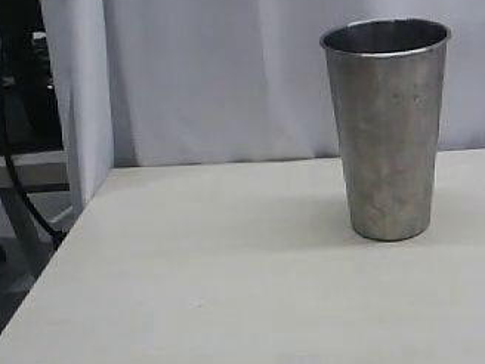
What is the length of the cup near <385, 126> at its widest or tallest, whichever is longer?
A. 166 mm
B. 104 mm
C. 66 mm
A
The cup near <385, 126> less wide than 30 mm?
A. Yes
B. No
B
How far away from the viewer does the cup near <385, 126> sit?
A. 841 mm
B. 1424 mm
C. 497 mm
C
